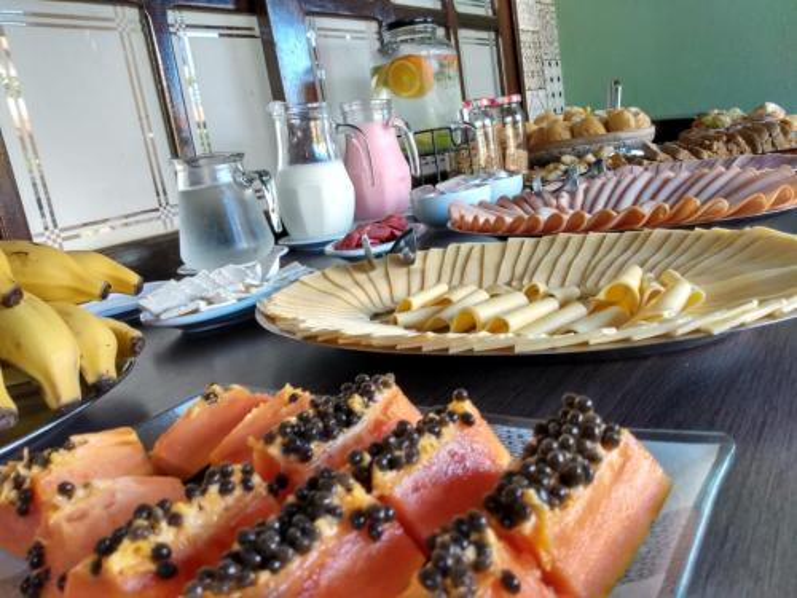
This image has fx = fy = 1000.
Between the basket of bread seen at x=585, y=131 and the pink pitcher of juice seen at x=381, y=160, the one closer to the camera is the pink pitcher of juice.
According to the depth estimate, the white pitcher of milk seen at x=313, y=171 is 5ft from the camera.
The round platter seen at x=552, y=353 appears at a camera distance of 3ft.
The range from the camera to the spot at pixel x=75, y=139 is 5ft.
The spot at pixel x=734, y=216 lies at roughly 4ft from the camera.
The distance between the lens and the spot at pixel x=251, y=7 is 7ft.
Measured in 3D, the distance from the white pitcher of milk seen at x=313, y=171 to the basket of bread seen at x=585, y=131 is 3ft.
